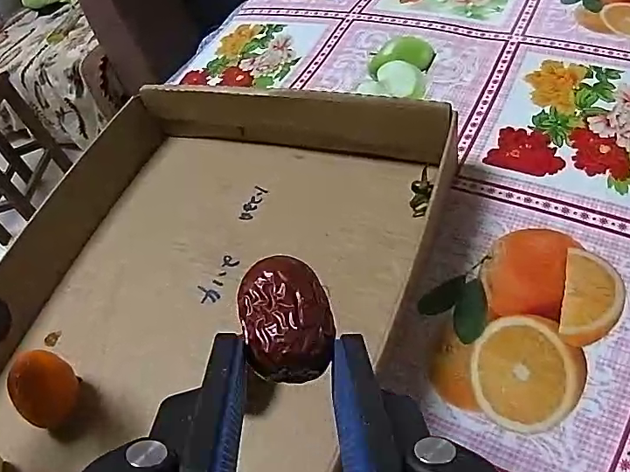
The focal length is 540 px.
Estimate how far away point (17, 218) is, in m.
1.82
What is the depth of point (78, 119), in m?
1.75
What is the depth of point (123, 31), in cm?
130.6
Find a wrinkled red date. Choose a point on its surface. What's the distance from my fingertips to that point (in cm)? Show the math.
Where the fingertips would meet: at (289, 360), depth ≈ 12.9 cm
Wrinkled red date: at (281, 302), depth ≈ 12.4 cm
Forward = object depth - fingertip depth = 12.4 - 12.9 = -0.5 cm
Right of the fingertips ≈ -0.2 cm
Down from the fingertips ≈ -1.6 cm
Straight-line distance = √(forward² + right² + down²) = √((-0.5)² + (-0.2)² + (-1.6)²) = 1.7 cm
